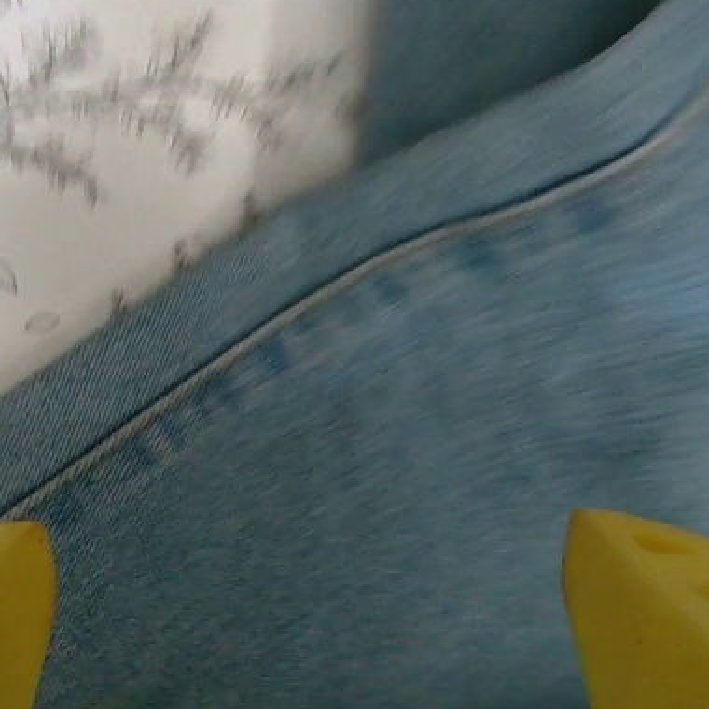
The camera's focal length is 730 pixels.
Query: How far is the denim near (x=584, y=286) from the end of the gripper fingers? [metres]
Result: 0.106
